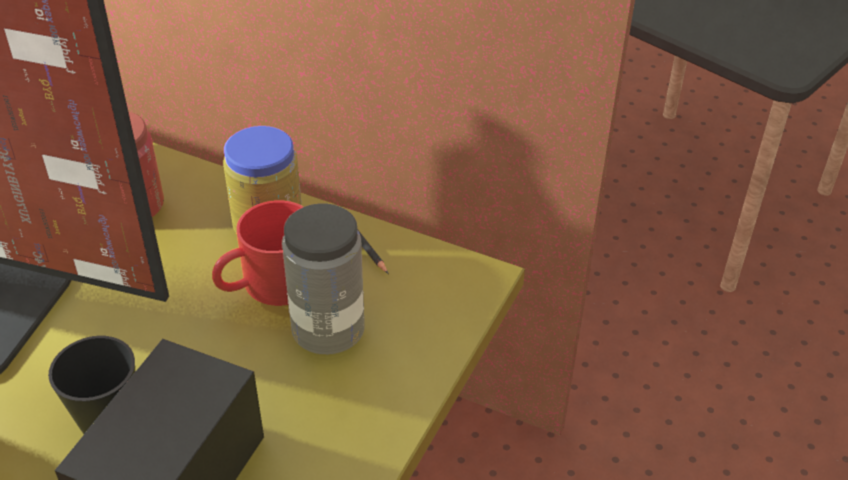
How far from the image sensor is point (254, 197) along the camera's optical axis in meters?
1.137

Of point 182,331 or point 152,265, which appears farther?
point 182,331

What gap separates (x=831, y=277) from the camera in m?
2.020

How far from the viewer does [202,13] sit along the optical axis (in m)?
1.506

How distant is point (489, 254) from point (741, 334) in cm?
61.5

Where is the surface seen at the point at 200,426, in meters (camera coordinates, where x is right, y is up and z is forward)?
(-0.187, -0.156, 0.890)

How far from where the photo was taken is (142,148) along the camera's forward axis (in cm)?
116.2

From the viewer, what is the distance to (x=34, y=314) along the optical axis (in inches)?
43.26

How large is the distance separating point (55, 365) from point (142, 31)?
75.3 centimetres

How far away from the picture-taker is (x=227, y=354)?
1.075 meters

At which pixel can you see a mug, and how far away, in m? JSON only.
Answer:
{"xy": [258, 263], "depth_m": 1.086}

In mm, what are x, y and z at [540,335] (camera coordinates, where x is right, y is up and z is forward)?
(177, -145, 1613)

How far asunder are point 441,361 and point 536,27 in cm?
44.1

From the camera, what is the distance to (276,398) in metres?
1.035

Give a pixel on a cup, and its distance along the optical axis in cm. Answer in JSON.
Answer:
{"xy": [90, 376], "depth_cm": 101.1}

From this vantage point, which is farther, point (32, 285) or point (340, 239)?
point (32, 285)

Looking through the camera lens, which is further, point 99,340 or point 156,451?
point 99,340

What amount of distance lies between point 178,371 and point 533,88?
0.611 m

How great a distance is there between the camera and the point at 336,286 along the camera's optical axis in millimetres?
1006
